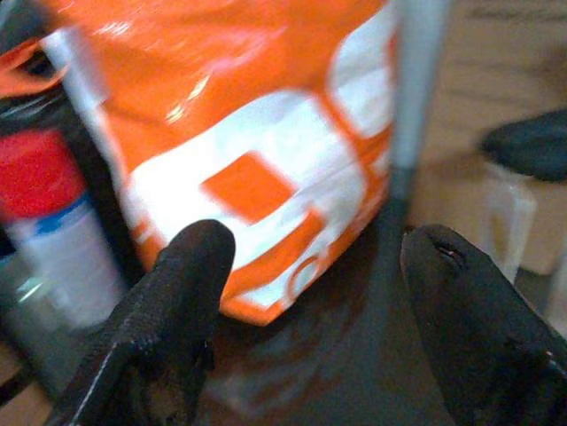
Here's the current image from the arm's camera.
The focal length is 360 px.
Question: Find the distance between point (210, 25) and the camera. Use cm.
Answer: ~23.6 centimetres

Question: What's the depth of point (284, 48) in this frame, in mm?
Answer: ~263 millimetres

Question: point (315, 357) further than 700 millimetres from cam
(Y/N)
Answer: N

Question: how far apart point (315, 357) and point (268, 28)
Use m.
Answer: ~0.300 metres

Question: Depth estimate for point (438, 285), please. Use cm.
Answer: ~7.9 centimetres

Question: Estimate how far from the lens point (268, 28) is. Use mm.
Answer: ~251 millimetres

